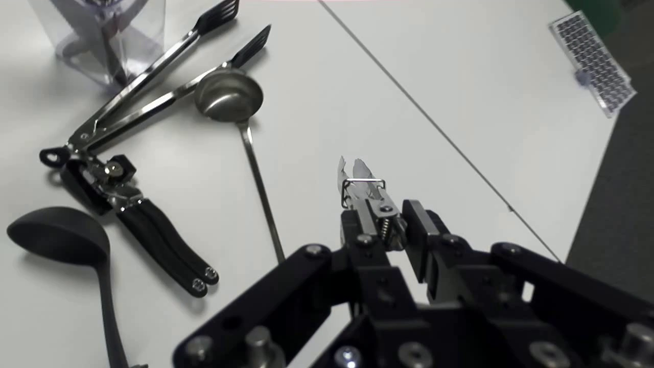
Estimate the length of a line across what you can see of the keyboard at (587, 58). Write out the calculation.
Physical size ≈ 29.7 cm
Endpoints: (559, 18), (622, 106)
Size in pixels = √((622 − 559)² + (106 − 18)²) = 108 px
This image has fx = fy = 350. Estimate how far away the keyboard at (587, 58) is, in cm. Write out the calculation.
Distance = focal length × physical size ÷ size in pixels = 350 × 29.7 ÷ 108 = 96.2 cm
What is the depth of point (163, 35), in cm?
45.5
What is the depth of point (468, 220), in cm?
62.1
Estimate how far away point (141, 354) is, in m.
0.380
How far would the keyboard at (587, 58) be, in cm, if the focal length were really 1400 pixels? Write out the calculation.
Distance = focal length × physical size ÷ size in pixels = 1400 × 29.7 ÷ 108 = 385.0 cm
